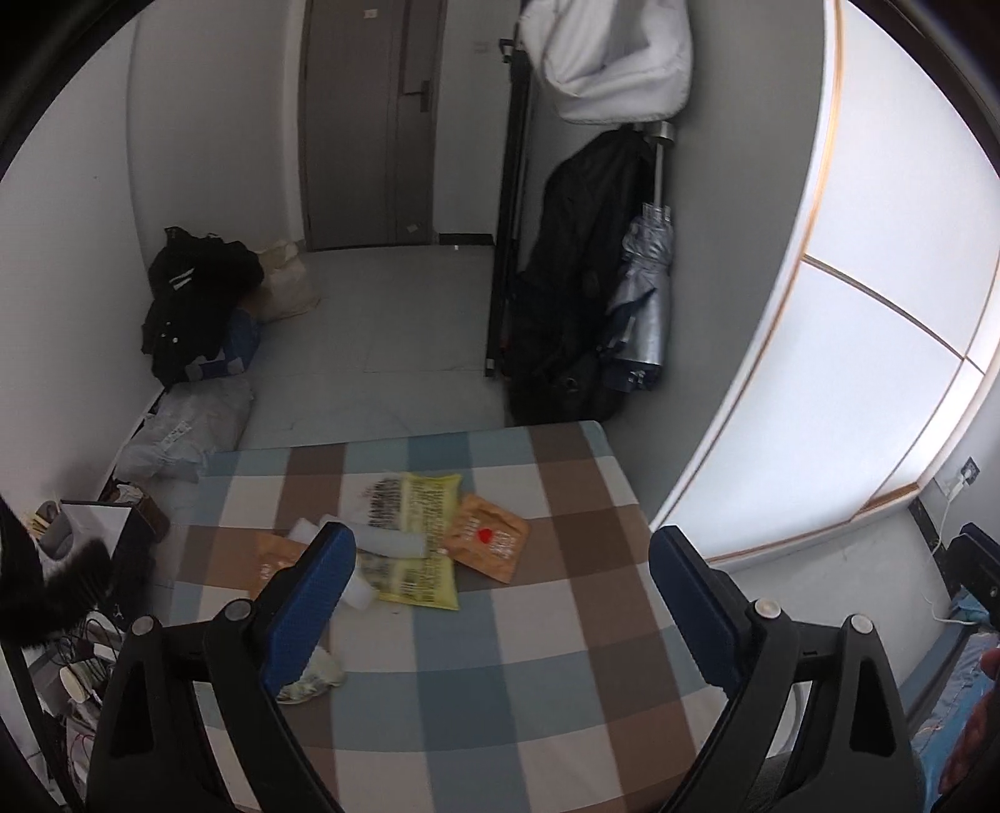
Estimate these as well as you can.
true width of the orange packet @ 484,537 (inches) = 2.4
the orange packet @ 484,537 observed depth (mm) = 306
